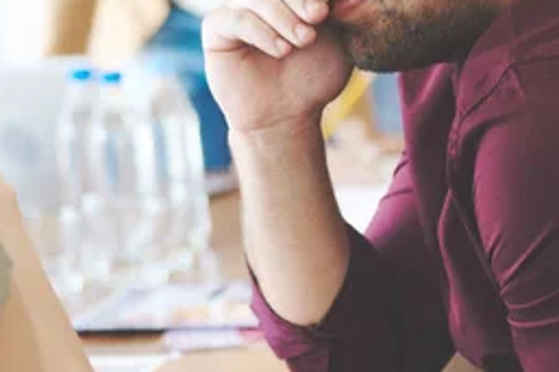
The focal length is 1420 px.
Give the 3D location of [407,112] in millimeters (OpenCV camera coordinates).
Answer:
(128, -75, 1449)

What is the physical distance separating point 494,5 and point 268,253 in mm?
313

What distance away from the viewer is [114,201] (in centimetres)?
206

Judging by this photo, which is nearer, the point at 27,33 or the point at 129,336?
the point at 129,336

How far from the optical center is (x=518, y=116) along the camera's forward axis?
1117 mm

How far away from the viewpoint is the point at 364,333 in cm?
133

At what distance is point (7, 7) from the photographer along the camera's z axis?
4.34m

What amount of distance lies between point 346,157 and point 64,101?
1.72 ft

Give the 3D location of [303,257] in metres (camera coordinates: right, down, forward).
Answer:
(0.02, 0.07, 1.36)

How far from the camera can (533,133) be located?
110cm

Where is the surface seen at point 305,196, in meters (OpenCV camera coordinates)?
(0.02, 0.01, 1.38)

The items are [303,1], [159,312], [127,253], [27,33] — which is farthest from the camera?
[27,33]

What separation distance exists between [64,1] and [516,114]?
1.75 m

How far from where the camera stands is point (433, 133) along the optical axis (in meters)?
1.43

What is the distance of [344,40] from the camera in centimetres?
137

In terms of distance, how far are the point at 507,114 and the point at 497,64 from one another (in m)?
0.05

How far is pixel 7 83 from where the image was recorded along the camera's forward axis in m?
1.97

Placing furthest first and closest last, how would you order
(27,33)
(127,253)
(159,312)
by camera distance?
(27,33)
(127,253)
(159,312)

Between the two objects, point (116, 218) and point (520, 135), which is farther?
point (116, 218)

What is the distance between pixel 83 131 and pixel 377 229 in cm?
65

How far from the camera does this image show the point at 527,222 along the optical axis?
3.62 feet

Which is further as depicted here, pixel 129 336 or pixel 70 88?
pixel 70 88

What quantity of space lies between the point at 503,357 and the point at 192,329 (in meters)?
0.35
